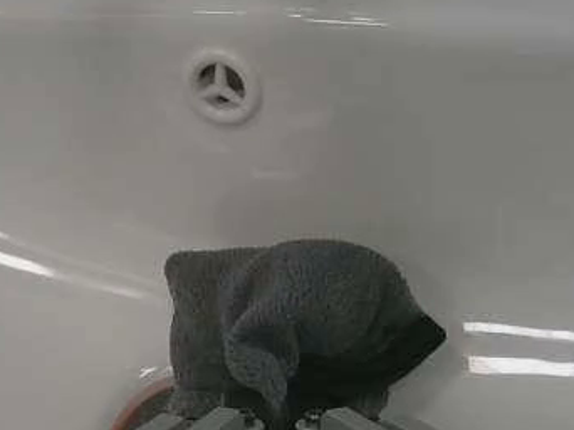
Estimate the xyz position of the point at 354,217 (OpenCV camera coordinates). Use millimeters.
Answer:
(25, 1, 248)

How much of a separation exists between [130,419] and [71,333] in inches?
2.02

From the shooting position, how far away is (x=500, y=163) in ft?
0.717

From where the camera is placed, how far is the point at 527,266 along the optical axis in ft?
0.767

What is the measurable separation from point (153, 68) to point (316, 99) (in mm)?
63

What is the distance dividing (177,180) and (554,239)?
14.2cm

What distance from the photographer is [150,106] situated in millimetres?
251

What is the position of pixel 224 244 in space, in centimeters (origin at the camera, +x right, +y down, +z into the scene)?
(-2.7, 1.2, 27.5)

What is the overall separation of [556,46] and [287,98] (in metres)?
0.085

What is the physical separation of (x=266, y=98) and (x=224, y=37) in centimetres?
2.5

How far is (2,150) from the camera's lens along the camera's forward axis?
0.927 feet

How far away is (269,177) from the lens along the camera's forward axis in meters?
0.251

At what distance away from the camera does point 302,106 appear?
0.231 meters

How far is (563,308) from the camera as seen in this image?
0.240 metres

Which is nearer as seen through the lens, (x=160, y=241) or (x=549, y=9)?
(x=549, y=9)

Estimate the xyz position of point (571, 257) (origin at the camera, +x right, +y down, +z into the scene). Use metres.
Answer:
(0.096, 0.015, 0.228)

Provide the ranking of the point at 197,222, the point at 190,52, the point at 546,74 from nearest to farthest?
the point at 546,74 < the point at 190,52 < the point at 197,222

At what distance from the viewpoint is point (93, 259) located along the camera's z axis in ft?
0.958

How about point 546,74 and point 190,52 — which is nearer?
point 546,74

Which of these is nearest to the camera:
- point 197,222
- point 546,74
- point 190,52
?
point 546,74

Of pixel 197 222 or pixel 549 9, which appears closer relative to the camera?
pixel 549 9

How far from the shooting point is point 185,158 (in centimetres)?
25.9
